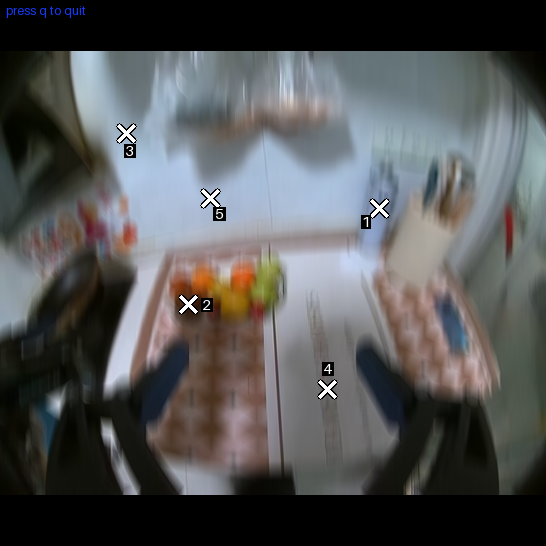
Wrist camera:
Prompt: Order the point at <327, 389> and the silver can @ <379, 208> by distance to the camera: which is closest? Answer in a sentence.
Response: Depth-wise, of the point at <327, 389> and the silver can @ <379, 208>, the nearer is the point at <327, 389>.

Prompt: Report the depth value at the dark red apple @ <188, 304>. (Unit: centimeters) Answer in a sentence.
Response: In this image, the depth of the dark red apple @ <188, 304> is roughly 41.6 cm.

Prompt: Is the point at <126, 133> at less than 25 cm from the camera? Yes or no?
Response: no

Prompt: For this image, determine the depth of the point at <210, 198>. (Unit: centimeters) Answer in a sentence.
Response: The depth of the point at <210, 198> is 49.8 cm.

